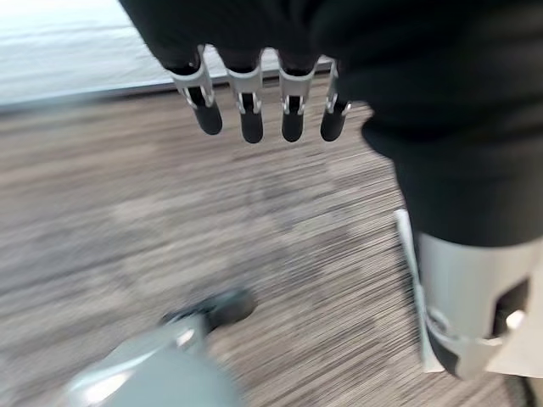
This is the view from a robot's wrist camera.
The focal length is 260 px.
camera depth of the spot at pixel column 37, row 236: 47.6 centimetres
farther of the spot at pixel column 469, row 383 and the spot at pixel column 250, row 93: The spot at pixel column 469, row 383
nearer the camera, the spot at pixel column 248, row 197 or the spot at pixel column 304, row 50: The spot at pixel column 304, row 50
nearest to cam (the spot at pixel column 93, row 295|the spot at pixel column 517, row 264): The spot at pixel column 517, row 264
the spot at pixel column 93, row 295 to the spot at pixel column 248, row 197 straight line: 34.9 centimetres
